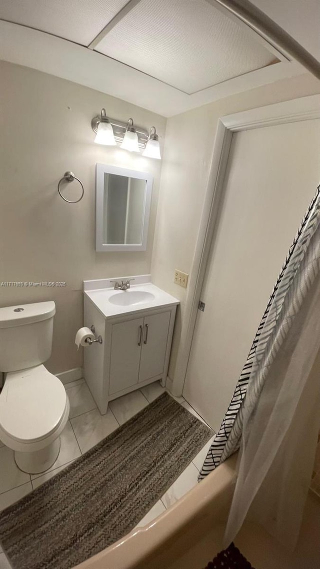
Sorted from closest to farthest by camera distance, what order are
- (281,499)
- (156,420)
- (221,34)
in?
(221,34), (281,499), (156,420)

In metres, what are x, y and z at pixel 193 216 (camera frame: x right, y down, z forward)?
(0.24, -0.48, 1.63)

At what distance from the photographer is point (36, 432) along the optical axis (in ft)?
3.86

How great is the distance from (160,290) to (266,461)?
1.37 m

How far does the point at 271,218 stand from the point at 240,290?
0.45m

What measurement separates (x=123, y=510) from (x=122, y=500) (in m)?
0.05

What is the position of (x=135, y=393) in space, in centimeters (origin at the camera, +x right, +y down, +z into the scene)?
(-21, 94, 199)

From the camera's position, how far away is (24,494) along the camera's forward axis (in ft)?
4.17

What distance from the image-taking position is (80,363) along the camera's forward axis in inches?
81.1

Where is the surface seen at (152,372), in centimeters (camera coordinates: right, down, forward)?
(-7, 74, 194)

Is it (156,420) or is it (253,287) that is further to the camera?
(156,420)

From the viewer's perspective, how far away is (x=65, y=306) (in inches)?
70.9

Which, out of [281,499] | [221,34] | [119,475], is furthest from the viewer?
[119,475]

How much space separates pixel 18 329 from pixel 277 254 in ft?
5.24

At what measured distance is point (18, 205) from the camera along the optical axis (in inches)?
56.3

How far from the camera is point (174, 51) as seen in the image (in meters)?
0.99

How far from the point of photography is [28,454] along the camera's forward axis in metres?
1.34

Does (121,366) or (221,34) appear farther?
(121,366)

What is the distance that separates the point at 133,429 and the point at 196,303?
1033 millimetres

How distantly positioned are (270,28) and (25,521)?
208cm

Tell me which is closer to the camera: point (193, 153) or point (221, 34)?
point (221, 34)

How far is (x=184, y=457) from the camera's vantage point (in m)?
1.55

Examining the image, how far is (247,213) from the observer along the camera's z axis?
4.42 ft
